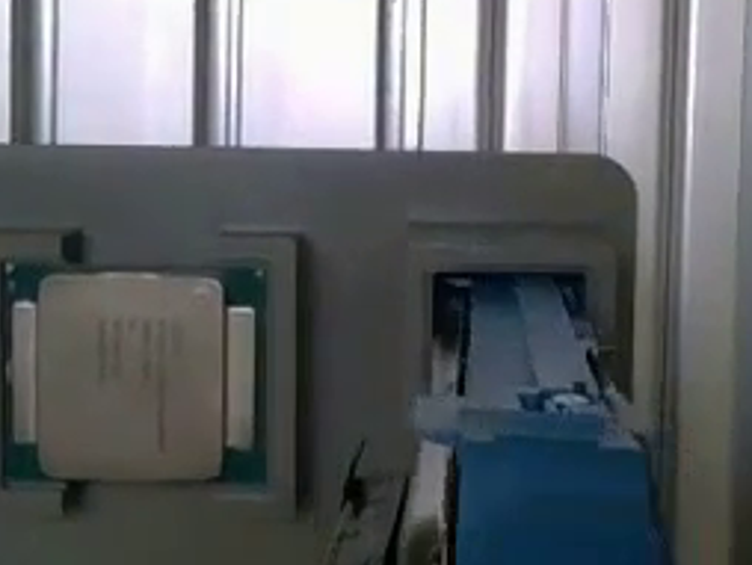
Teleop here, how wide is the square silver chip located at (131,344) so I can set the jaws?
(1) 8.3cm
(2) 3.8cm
2
